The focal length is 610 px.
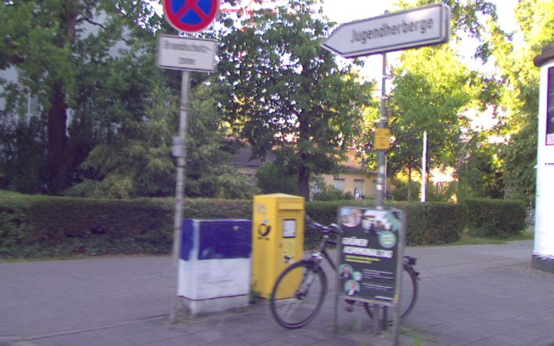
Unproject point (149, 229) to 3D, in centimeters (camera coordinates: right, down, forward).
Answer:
(-269, 113, 1261)

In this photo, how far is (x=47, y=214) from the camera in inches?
408

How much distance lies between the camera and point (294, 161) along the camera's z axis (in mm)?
25272

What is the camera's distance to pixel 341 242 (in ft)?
20.1

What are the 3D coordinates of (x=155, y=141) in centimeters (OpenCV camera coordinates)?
(-355, -88, 1766)

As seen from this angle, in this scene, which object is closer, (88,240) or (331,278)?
(331,278)

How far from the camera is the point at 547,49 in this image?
39.9 feet

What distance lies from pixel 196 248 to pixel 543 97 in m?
8.68

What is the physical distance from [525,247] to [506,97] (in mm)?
40548

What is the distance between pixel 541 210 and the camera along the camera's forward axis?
484 inches

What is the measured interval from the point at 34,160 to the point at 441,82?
41.5ft

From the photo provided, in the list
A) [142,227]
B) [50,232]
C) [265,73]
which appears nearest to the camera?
[50,232]

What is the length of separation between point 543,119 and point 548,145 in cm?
54

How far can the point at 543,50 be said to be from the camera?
12193 millimetres

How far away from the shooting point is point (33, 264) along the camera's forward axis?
9326mm

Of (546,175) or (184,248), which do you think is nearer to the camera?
(184,248)

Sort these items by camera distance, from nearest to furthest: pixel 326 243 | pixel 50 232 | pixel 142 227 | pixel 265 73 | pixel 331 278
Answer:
pixel 331 278 < pixel 326 243 < pixel 50 232 < pixel 142 227 < pixel 265 73

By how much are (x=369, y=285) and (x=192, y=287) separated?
74.0 inches

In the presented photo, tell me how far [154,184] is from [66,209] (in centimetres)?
600

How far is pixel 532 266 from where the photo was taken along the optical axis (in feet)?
40.2

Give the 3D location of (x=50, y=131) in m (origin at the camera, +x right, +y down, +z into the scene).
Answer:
(-7.63, -1.34, 20.11)

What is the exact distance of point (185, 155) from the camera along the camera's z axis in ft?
57.4

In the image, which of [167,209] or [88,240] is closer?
[88,240]
